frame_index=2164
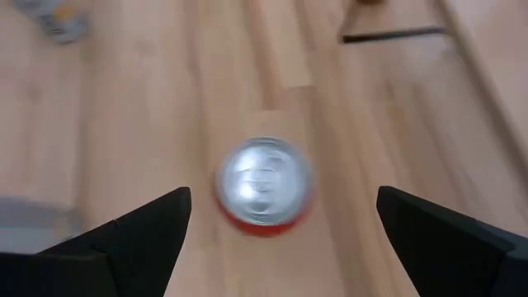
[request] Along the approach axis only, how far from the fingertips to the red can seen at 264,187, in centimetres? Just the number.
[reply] 4
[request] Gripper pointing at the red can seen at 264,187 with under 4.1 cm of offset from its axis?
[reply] yes
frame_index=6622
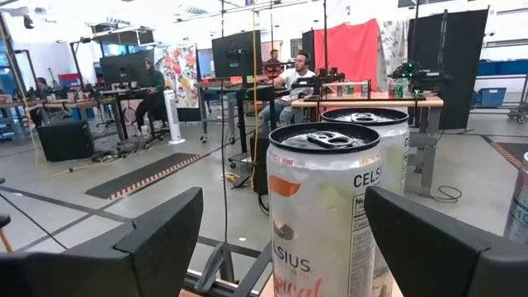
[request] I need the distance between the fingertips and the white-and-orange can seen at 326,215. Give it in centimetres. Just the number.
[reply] 2
